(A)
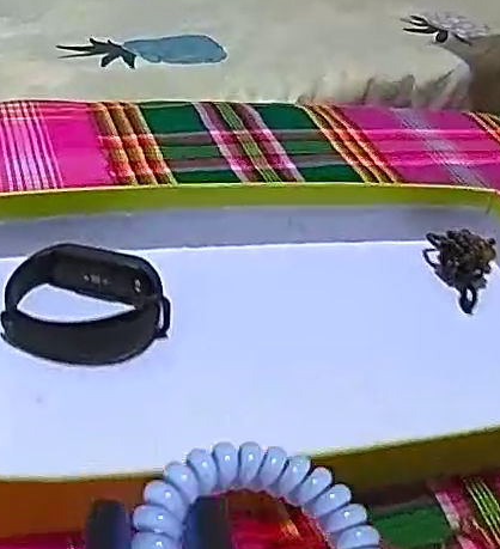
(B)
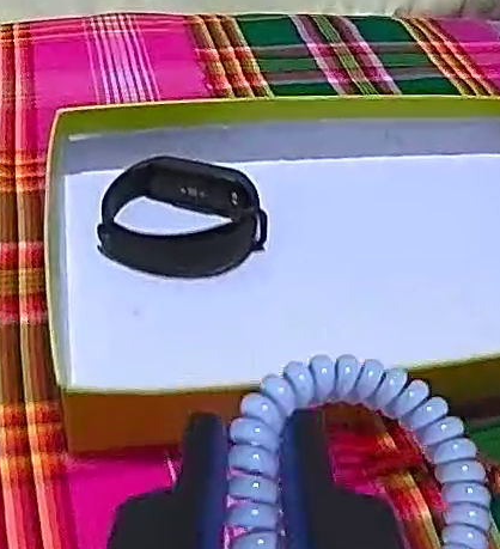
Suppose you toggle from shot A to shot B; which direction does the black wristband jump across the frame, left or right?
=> right
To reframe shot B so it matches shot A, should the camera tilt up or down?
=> up
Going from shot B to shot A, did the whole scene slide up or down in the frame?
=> down
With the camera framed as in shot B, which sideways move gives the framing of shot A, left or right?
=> right
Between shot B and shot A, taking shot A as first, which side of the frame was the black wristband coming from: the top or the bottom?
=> the bottom
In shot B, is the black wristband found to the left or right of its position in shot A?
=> right
